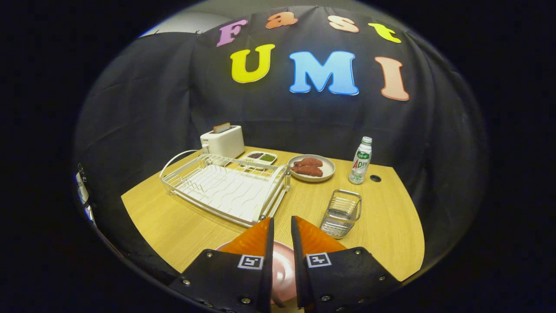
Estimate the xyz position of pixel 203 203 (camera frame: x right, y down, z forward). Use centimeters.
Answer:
(-21.0, 12.6, 32.3)

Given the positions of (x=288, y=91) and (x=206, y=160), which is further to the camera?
(x=288, y=91)

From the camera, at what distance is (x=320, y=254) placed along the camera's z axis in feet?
0.220

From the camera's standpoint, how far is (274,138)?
0.808m

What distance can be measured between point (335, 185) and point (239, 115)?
0.704 meters

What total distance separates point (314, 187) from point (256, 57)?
2.821ft

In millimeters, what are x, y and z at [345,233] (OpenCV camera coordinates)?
(149, 192, 270)

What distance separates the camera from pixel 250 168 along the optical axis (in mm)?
596

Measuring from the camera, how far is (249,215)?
0.352 meters

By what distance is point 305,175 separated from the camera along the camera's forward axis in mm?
561

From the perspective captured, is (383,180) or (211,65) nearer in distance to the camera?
(383,180)

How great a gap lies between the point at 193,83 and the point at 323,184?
1.179 m

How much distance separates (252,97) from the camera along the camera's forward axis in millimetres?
735

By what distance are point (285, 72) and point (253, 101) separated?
262 mm

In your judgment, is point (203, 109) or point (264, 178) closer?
point (264, 178)

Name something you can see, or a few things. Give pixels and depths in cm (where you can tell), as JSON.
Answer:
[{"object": "dish rack", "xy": [226, 187], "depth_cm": 46.8}, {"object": "pink plate", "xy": [282, 270]}, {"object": "basket", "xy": [342, 213], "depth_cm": 34.4}]

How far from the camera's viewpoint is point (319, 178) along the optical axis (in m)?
0.507

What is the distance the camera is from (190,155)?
796 mm
